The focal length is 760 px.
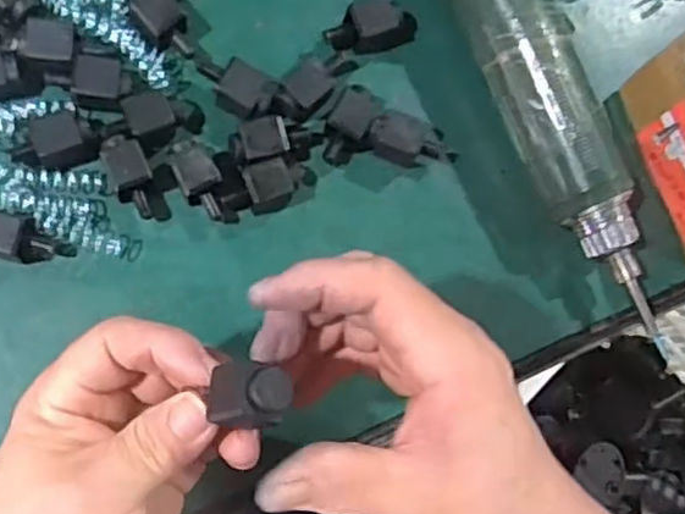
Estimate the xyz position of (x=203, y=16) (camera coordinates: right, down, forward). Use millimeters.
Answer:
(-68, -115, 388)

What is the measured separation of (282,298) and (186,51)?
7.02 inches

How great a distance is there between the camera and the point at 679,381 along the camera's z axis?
3.402 ft

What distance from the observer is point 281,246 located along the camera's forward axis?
37.4 cm

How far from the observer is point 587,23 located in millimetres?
422

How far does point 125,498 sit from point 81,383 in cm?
4.3

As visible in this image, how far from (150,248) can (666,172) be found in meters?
0.259

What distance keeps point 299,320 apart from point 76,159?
0.502 feet

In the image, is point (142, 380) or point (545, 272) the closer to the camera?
point (142, 380)

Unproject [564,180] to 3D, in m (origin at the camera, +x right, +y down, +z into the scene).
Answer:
(0.104, -0.035, 0.372)

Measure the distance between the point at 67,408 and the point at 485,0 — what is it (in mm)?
260

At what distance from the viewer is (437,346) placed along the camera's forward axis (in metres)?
0.238

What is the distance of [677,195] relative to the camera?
1.305 ft

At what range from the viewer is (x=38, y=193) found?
0.350m

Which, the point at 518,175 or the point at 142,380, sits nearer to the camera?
the point at 142,380

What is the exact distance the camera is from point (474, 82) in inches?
15.90

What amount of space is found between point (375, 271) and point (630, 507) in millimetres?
883

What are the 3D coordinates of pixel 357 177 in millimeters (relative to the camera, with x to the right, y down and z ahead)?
(7, -38, 386)

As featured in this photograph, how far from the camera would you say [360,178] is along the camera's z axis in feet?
1.267

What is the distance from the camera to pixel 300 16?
0.397 m

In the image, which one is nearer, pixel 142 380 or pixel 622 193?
pixel 142 380
